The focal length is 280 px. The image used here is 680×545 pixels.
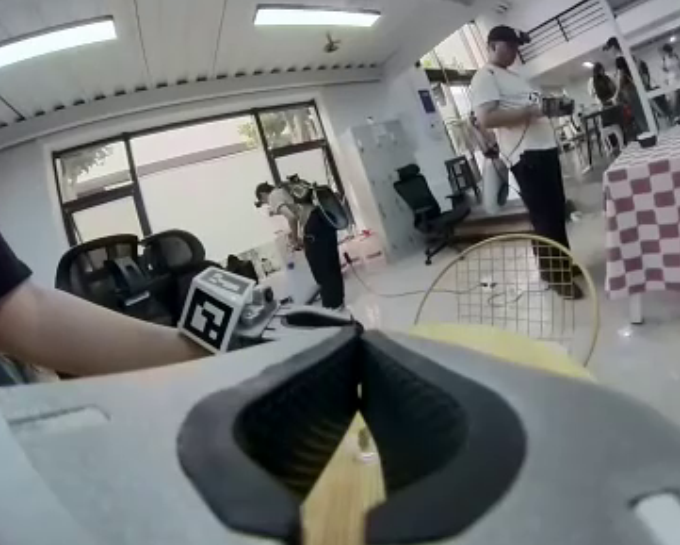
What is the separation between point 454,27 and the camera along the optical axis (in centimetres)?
256.1

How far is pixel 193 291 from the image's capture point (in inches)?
12.06

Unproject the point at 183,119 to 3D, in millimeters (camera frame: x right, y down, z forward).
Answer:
(-2106, -1881, 3121)

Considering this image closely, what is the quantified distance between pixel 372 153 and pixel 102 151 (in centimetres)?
351.6

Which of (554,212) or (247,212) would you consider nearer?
(554,212)

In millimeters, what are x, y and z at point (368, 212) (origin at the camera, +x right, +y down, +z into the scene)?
(386, -809, 3818)

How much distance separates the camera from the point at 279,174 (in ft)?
12.56

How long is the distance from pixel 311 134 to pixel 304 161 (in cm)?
45.2

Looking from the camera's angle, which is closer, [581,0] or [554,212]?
[554,212]

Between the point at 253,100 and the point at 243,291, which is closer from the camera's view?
the point at 243,291

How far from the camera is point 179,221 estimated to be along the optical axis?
3.32 m

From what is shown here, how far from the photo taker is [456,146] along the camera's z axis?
459.0 cm

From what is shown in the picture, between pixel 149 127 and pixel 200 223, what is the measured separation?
4.716 feet

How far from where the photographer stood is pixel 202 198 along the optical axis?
11.187ft

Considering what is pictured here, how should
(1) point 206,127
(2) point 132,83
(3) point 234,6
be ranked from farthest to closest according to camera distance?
(1) point 206,127, (2) point 132,83, (3) point 234,6

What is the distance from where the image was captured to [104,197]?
9.430ft

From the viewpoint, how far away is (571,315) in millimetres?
1465

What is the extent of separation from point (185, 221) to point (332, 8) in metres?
2.95

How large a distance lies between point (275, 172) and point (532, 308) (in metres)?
3.43

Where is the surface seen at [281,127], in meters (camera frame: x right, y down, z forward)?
(-0.884, -2.071, 3.745)

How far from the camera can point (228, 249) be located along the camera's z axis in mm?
3630

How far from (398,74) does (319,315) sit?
4635 mm

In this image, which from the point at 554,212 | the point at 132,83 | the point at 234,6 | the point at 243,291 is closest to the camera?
the point at 243,291
